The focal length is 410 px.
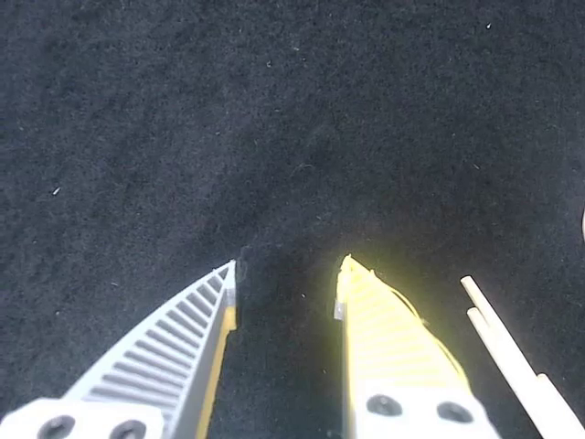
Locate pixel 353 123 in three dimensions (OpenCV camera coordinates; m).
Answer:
(0.029, -0.037, 0.168)

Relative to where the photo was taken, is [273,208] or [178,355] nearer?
[178,355]

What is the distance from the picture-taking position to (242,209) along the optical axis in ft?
0.521

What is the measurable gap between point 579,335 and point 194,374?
16.6cm

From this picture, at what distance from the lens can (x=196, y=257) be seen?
0.507 feet

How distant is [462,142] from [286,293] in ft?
0.315

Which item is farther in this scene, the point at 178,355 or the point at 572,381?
the point at 572,381

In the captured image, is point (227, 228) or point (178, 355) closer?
point (178, 355)

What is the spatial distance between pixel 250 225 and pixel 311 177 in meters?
0.030

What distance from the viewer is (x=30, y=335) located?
145 millimetres

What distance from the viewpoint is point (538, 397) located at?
0.165 metres

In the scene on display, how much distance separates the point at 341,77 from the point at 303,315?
96mm

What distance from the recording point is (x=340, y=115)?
0.168m

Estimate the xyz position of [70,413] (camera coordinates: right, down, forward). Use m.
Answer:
(-0.034, 0.032, 0.067)

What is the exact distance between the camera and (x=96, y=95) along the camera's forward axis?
15.6cm

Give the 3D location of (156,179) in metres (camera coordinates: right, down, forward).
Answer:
(-0.047, -0.013, 0.156)

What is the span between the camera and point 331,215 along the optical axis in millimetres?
163

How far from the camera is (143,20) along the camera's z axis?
6.33 inches

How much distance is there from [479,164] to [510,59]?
0.049 meters

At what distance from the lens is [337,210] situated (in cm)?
16.4

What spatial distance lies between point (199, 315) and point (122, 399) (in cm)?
2.9
